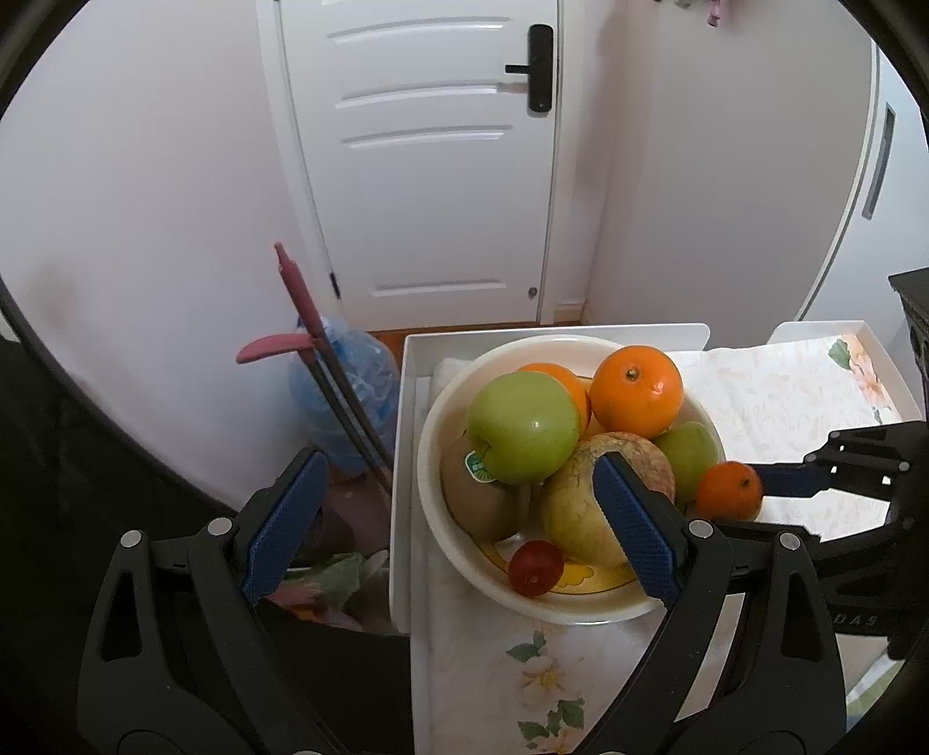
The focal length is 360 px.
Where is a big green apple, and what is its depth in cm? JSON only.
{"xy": [524, 423], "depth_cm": 15.1}
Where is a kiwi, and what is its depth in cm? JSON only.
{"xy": [492, 512], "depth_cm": 17.3}
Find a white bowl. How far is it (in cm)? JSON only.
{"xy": [582, 355], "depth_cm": 26.1}
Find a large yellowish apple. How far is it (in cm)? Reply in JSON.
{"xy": [575, 525], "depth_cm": 14.5}
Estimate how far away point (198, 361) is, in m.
0.55
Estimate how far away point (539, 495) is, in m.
0.18
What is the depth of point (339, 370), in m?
0.44
